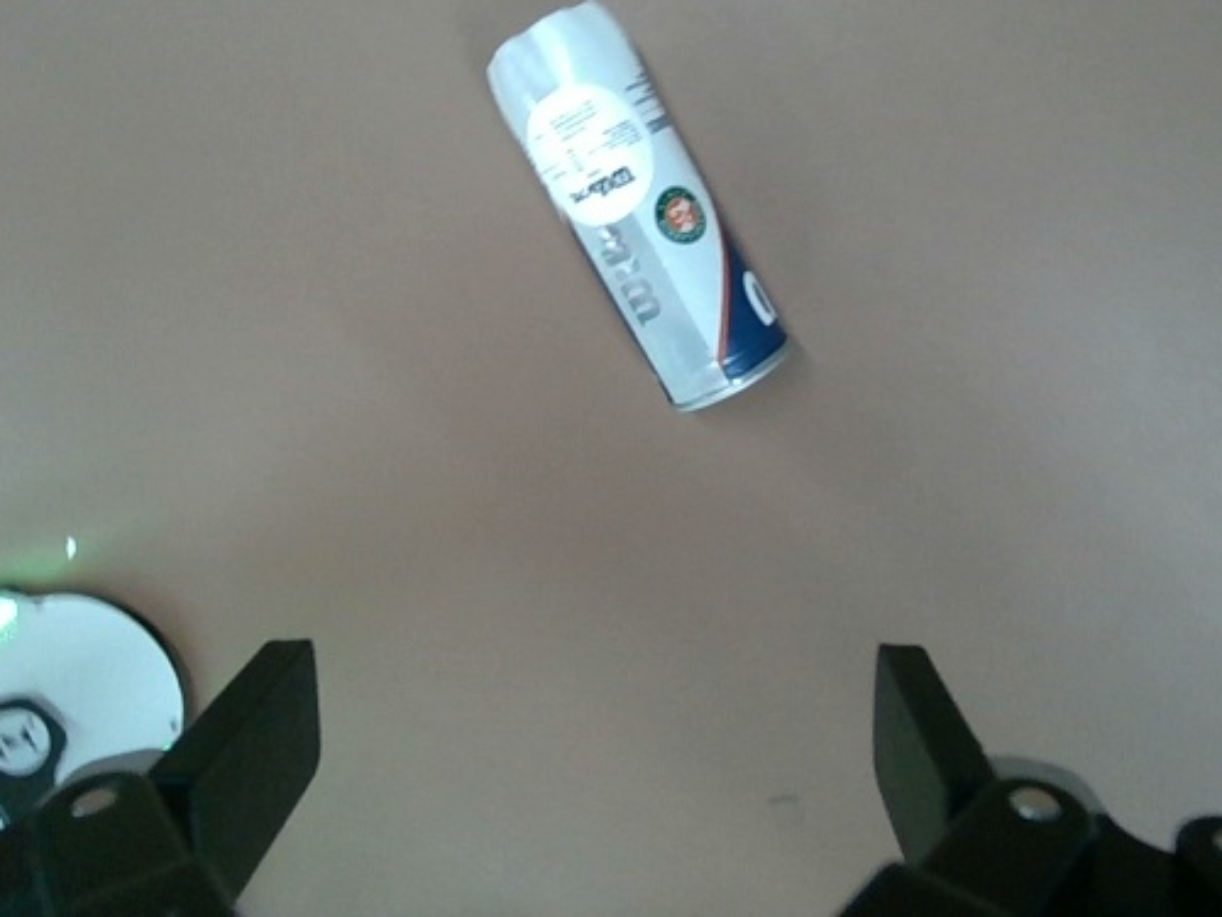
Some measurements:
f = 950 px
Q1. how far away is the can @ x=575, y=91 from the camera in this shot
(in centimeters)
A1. Approx. 46.8 centimeters

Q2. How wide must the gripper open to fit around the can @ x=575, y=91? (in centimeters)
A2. Approx. 7.1 centimeters

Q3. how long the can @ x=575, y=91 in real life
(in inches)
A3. Approx. 8.3 inches

